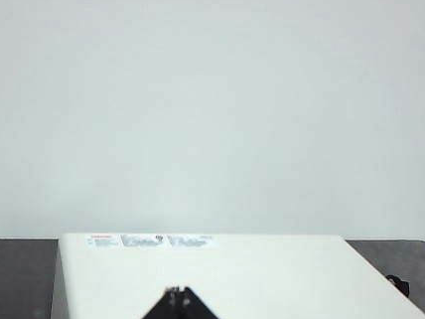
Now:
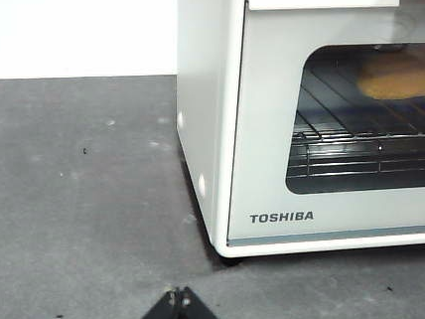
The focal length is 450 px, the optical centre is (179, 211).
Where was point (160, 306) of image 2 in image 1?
on the gripper
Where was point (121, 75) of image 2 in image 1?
[5, 240]
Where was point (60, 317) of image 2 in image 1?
out of view
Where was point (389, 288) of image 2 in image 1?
out of view
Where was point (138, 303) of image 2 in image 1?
out of view
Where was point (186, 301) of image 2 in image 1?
on the gripper
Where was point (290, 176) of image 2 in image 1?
out of view
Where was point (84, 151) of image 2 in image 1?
out of view
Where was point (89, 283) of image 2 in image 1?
out of view
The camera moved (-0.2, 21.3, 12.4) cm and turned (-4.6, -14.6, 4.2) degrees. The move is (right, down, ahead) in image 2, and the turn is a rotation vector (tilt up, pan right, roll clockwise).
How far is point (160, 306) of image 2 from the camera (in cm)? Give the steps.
In image 1: it moves with the camera, so can't triangulate
Estimated depth ≈ 11.6 cm
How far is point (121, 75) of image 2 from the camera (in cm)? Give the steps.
In image 1: (5, 240)
Lens distortion: small
Corrected for the turn = (5, 240) rotated by (4.6, 14.6, -4.2) degrees = (129, 211)
Shift in y = 211 − 75 = 136 px
Pixels from centre = 211 − 211 = 0 px
Depth = (focal length × move down − pixels from centre × move ahead) ÷ shift = (450 × 21.3 − 0 × 12.4) ÷ 136 = (9585 − 0) ÷ 136 = 9585 ÷ 136 = 70.5 cm
